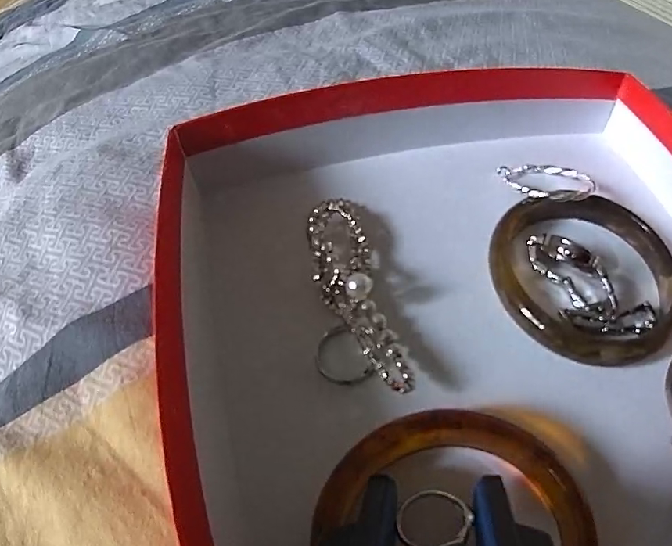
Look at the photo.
Depth to the silver watch at <587, 287>, please. [mm] Answer in JSON.
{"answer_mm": 151}
what is distance of the point at <628, 93> to the camera
[mm] Answer in JSON.
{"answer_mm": 189}
need distance the red box at <173, 274> to the silver watch at <587, 287>
[mm] Answer in JSON.
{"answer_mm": 136}
which is deeper the point at <633, 543> or the point at <37, 368>
Answer in JSON.
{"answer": "point at <37, 368>"}
Estimate the real-world distance between the point at <503, 192> and the point at <37, 368>. [mm] Answer in JSON.
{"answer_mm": 195}
How far is the point at <591, 264> away from the point at <628, 93>, in mm? Answer in JSON.
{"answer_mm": 108}
What's the depth of the red box at <173, 274> in this frame, in mm? Answer in JSON.
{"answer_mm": 137}
Depth of the point at <440, 294> from the viewer, in mm? Answer in JSON.
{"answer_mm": 158}
